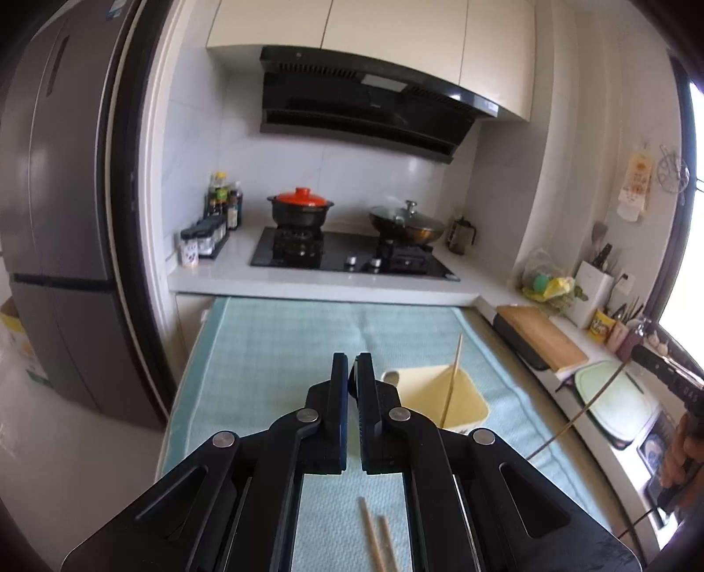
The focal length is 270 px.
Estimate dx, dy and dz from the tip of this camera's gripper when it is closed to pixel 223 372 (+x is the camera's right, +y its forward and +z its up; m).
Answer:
(-0.260, 0.370, -0.131)

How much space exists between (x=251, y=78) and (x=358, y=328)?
1.145 m

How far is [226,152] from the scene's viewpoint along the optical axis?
3.332ft

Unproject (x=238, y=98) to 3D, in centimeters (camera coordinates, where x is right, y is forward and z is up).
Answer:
(-49.3, 90.5, 85.4)

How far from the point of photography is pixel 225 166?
1044mm

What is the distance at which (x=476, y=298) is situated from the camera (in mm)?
901

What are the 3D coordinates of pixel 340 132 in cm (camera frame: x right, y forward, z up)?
(-3.7, 99.1, 66.0)

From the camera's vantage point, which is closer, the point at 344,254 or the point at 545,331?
the point at 545,331

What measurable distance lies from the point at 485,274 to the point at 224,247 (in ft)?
3.531

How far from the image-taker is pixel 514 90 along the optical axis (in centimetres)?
72.0

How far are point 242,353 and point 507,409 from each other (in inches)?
24.35

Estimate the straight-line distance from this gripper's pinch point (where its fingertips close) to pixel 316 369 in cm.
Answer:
45.9

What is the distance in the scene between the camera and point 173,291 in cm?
69.3

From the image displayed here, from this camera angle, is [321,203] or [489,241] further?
[489,241]

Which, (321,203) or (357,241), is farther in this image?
(357,241)

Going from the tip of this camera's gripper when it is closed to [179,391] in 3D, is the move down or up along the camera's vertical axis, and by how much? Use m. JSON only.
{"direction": "down", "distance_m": 0.160}

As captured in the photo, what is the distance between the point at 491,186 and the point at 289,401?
48.90 inches

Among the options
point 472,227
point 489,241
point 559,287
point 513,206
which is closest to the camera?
point 559,287

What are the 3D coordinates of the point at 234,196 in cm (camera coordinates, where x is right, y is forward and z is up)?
(-48.7, 103.0, 40.2)

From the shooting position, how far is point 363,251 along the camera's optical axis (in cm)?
108.4

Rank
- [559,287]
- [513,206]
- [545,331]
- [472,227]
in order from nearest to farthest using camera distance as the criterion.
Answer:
[545,331] < [559,287] < [513,206] < [472,227]

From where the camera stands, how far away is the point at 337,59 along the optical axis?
0.631 m

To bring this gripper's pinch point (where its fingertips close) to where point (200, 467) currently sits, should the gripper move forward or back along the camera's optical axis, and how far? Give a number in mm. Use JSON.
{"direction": "back", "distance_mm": 84}

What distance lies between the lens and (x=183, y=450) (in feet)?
1.058

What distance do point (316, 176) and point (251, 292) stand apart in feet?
2.247

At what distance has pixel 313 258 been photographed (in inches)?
36.83

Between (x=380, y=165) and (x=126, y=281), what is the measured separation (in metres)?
1.134
